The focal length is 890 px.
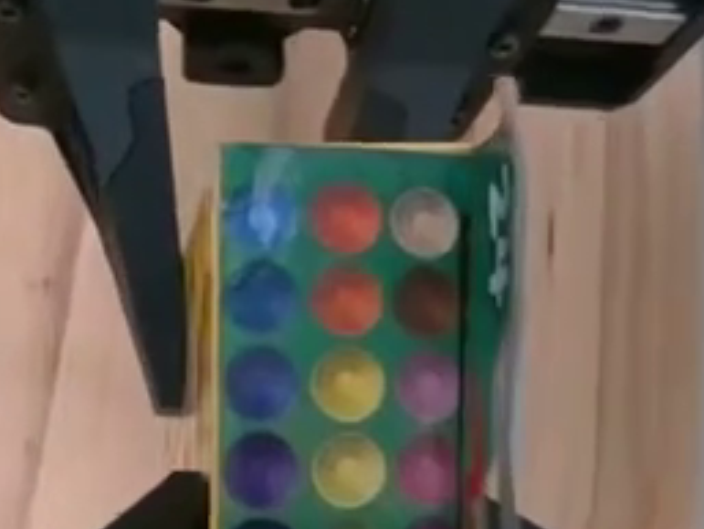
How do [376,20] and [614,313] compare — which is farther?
[614,313]

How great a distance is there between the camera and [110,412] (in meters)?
0.312

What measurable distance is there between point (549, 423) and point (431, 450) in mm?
275

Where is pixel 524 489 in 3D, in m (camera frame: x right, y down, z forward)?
(0.064, 0.085, 0.337)

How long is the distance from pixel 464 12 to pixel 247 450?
0.095 metres

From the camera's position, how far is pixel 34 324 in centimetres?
31.6

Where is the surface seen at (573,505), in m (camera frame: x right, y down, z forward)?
(0.083, 0.091, 0.339)

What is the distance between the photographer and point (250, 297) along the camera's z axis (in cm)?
8.5

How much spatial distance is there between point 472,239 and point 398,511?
2.7 centimetres

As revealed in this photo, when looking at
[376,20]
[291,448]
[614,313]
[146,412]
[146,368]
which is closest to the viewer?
[291,448]

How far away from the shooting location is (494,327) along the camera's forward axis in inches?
3.38

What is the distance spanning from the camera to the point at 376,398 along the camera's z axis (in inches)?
3.35

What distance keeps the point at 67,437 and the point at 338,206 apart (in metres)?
0.249

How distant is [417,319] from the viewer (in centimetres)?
8.7

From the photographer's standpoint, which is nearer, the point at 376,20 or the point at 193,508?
the point at 193,508

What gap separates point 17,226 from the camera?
326 mm

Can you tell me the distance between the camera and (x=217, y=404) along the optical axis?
83mm

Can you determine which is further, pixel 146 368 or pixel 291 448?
pixel 146 368

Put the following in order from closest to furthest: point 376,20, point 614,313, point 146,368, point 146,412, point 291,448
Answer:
point 291,448 < point 146,368 < point 376,20 < point 146,412 < point 614,313

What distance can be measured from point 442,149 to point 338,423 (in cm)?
2.9

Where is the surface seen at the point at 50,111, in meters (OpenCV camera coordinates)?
(-0.058, -0.029, 0.169)

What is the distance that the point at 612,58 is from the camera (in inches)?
7.95

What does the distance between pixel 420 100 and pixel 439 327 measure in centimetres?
7.5
